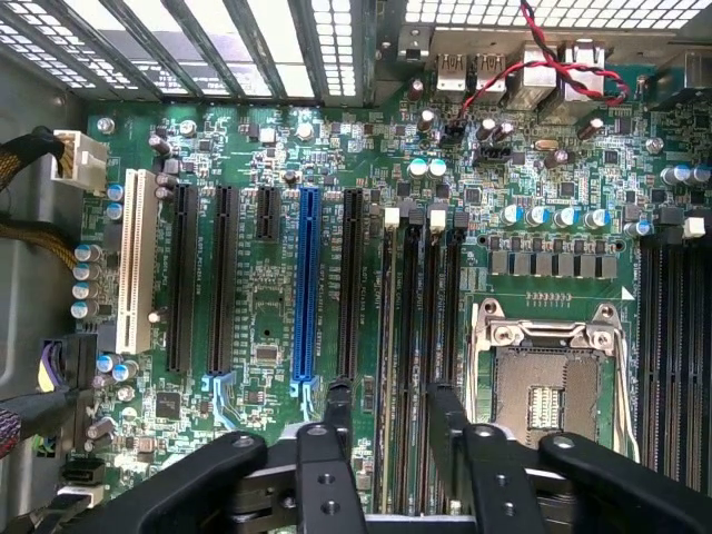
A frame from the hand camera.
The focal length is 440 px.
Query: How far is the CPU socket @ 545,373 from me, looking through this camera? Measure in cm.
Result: 20.6
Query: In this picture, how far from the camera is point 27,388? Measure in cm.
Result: 19.4
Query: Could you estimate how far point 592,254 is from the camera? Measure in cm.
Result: 20.8
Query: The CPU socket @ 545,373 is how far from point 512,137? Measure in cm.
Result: 11.4
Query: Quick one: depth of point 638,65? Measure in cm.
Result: 19.9
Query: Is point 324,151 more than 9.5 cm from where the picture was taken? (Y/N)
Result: Y
